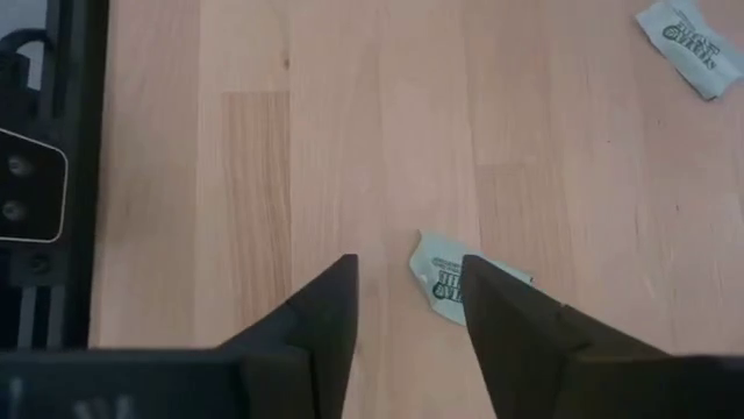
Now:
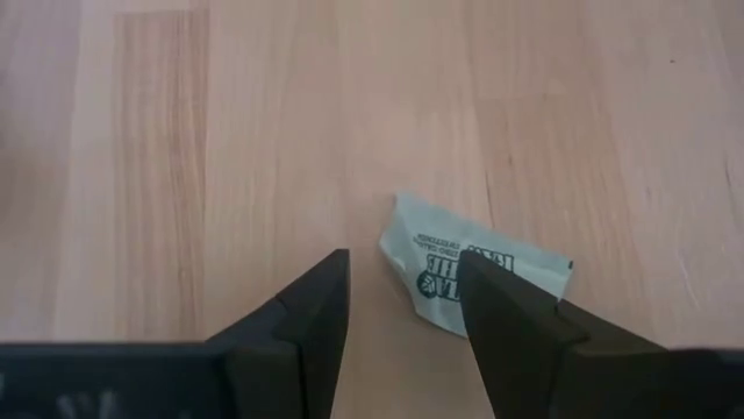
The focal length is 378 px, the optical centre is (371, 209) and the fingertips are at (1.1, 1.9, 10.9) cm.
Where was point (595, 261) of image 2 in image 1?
[547, 277]
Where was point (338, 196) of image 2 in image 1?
[381, 231]
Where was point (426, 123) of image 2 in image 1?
[440, 181]
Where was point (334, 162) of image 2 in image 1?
[379, 207]
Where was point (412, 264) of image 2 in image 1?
[430, 277]
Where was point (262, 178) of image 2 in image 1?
[329, 216]
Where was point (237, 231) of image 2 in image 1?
[313, 251]
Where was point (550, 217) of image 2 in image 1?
[520, 247]
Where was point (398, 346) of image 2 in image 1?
[420, 330]
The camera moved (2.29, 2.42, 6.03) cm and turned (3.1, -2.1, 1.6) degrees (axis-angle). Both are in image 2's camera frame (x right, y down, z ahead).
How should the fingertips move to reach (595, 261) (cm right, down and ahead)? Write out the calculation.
Match in image 1: (547, 277)
Lens distortion: small
Corrected for the turn = (547, 277) rotated by (-3.1, 2.1, -1.6) degrees = (568, 294)
Shift in y = 294 − 261 = 33 px
Pixels from centre = 294 − 209 = 85 px
Depth = (focal length × move down − pixels from centre × move ahead) ÷ shift = (378 × 2.42 − 85 × 6.03) ÷ 33 = (914.76 − 512.55) ÷ 33 = 402.21 ÷ 33 = 12.2 cm
Right of the camera = (x − centre x) × depth ÷ focal length = (595 − 371) × 12.2 ÷ 378 = 7.2 cm
Down from the camera = (y − centre y) × depth ÷ focal length = (261 − 209) × 12.2 ÷ 378 = 1.7 cm
Offset = (right, down, depth) − fingertips = (7.2, 1.7, 12.2) − (1.1, 1.9, 10.9) = (6.1, -0.2, 1.3) cm
Between the fingers? no
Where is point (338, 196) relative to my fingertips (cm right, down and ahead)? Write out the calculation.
Match in image 1: (381, 231)
Lens distortion: small
Corrected for the turn = (381, 231) rotated by (-3.1, 2.1, -1.6) degrees = (396, 251)
Shift in x = 396 − 338 = 58 px
Pixels from centre = 396 − 371 = 25 px
Depth = (focal length × move right − pixels from centre × move ahead) ÷ shift = (378 × 2.29 − 25 × 6.03) ÷ 58 = (865.62 − 150.75) ÷ 58 = 714.87 ÷ 58 = 12.3 cm
Right of the camera = (x − centre x) × depth ÷ focal length = (338 − 371) × 12.3 ÷ 378 = -1.1 cm
Down from the camera = (y − centre y) × depth ÷ focal length = (196 − 209) × 12.3 ÷ 378 = -0.4 cm
Offset = (right, down, depth) − fingertips = (-1.1, -0.4, 12.3) − (1.1, 1.9, 10.9) = (-2.2, -2.3, 1.4) cm
Between the fingers? no
